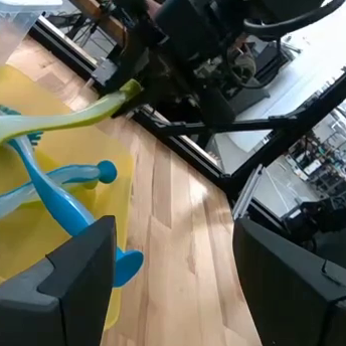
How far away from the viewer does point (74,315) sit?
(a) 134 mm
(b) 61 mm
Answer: b
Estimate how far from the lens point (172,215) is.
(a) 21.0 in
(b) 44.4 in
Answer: a
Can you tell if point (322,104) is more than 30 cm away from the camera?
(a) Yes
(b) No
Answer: a
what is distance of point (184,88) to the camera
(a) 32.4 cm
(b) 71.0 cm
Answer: a
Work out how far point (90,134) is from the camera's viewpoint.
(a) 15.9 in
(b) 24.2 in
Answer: a
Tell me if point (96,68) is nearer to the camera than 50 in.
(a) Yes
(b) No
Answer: a
